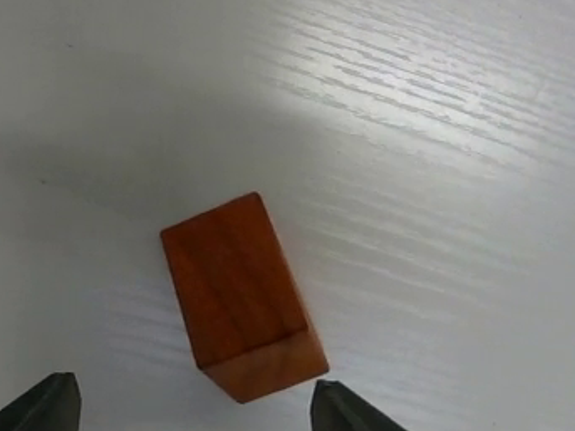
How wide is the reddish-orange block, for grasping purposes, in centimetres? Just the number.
2.9
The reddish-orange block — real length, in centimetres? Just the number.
5.5
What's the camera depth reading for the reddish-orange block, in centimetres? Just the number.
15.9
